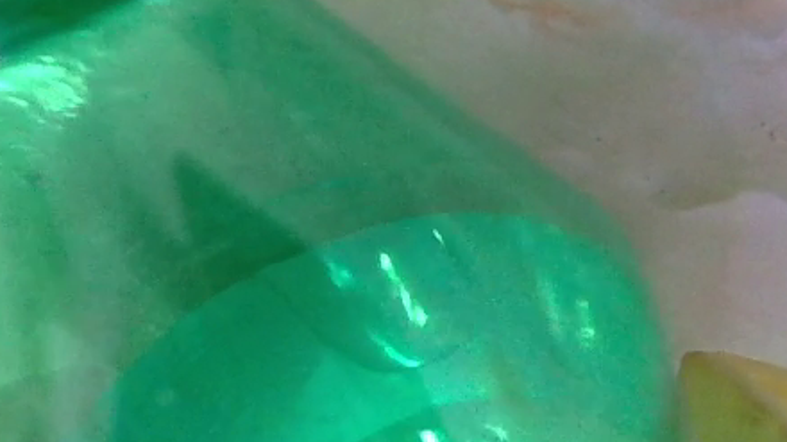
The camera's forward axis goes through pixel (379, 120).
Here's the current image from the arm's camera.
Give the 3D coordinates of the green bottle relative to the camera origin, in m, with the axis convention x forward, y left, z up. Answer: [0.082, 0.015, -0.021]
